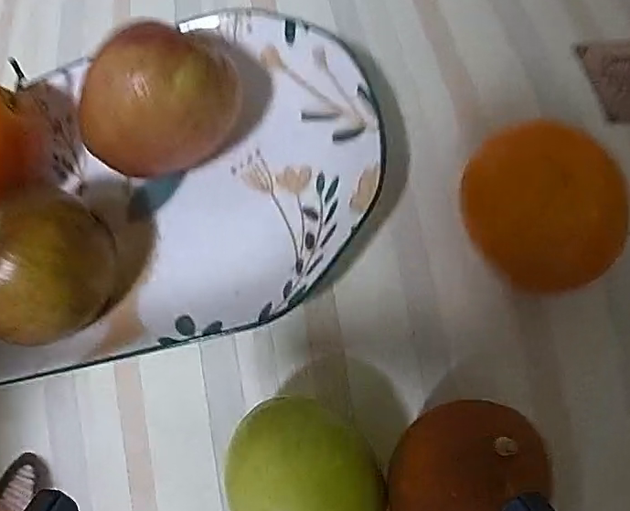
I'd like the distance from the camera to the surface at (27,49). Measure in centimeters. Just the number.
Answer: 31.9
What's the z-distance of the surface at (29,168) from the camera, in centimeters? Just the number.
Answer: 23.5
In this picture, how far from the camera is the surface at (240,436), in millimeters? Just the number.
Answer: 177
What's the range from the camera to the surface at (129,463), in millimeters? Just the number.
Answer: 216
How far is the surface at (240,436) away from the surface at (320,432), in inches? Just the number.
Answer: 1.1
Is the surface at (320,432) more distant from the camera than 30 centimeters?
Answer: No
